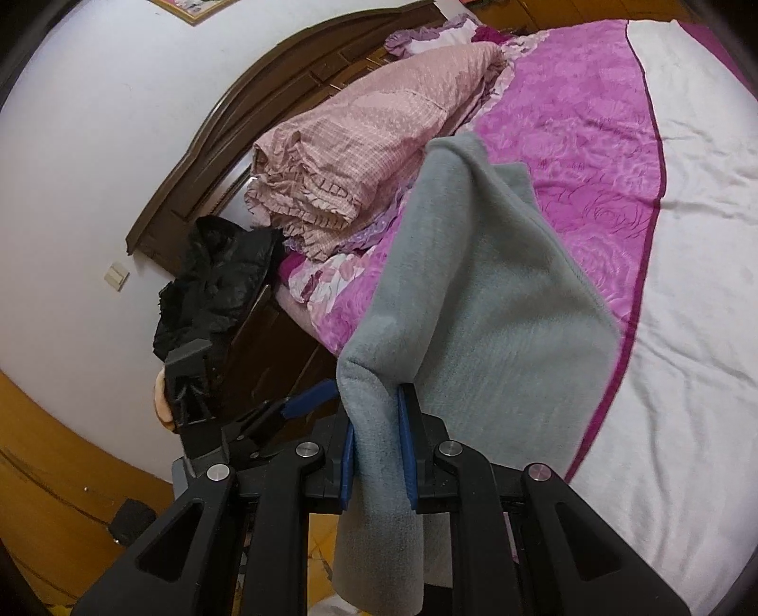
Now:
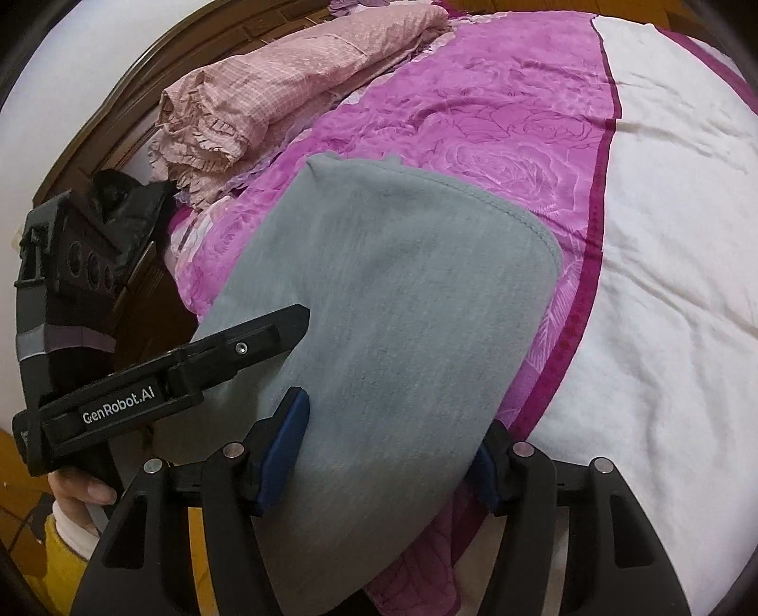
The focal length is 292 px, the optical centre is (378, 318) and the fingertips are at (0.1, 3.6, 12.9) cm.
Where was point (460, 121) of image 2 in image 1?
[547, 205]
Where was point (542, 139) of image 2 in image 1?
[607, 229]
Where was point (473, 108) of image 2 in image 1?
[555, 191]
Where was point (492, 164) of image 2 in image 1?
[574, 257]
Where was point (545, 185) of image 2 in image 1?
[608, 275]
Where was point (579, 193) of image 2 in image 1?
[629, 283]
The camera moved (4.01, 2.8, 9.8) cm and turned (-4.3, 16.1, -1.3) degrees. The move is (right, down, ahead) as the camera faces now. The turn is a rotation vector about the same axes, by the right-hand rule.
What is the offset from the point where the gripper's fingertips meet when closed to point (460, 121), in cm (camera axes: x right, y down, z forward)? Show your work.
In image 1: (547, 205)
Lens distortion: too large to triangulate
Estimated depth ≈ 20.8 cm
Right of the camera ≈ 7.2 cm
Down from the camera ≈ -17.5 cm
From the fingertips = (right, down, depth) − fingertips = (7.2, -17.5, 20.8) − (0.1, 3.6, 12.9) = (7.1, -21.1, 7.9) cm
Between the fingers? no
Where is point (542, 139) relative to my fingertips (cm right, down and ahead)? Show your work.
In image 1: (607, 229)
Lens distortion: too large to triangulate
Estimated depth ≈ 15.6 cm
Right of the camera ≈ 11.7 cm
Down from the camera ≈ -12.9 cm
From the fingertips = (right, down, depth) − fingertips = (11.7, -12.9, 15.6) − (0.1, 3.6, 12.9) = (11.6, -16.5, 2.7) cm
Between the fingers? no
